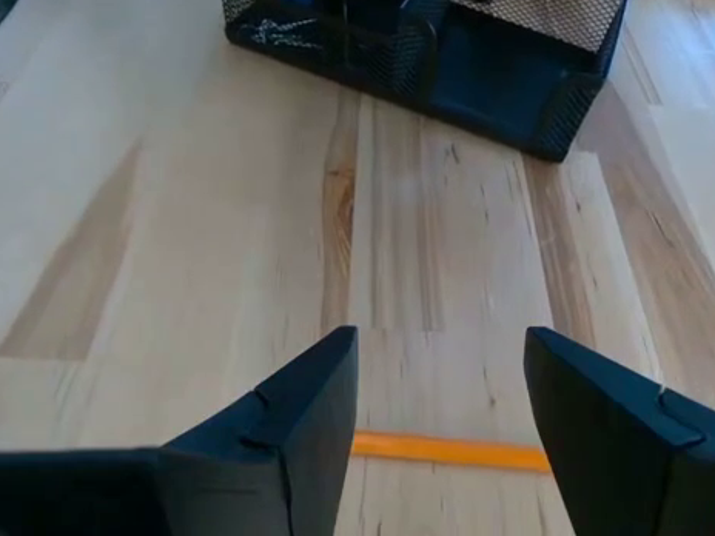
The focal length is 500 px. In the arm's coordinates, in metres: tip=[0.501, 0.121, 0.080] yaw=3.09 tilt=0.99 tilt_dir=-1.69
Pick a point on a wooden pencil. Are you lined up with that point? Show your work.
Wooden pencil: at (446, 448)
Where the gripper would land if it went straight down: (407, 448)
Offset right in the image ≈ 0.014 m
Offset up in the image ≈ 0.001 m
Image right, in the arm's axes = (cos(yaw), sin(yaw)) = (cos(3.09), sin(3.09)) = (-0.999, 0.052)
Image up, in the arm's axes = (-sin(yaw), cos(yaw)) = (-0.052, -0.999)
Move = offset right · image right + offset up · image up = 0.014 · (-0.999, 0.052) + 0.001 · (-0.052, -0.999) = (-0.014, 0.000) m
Goal = tip + move = (0.501, 0.121) + (-0.014, 0.000) = (0.487, 0.121) m
Length of the move = √((-0.014)² + 0.000²) = 0.014 m
Lined up (within 0.02 m)? 0.014 < 0.02, so yes
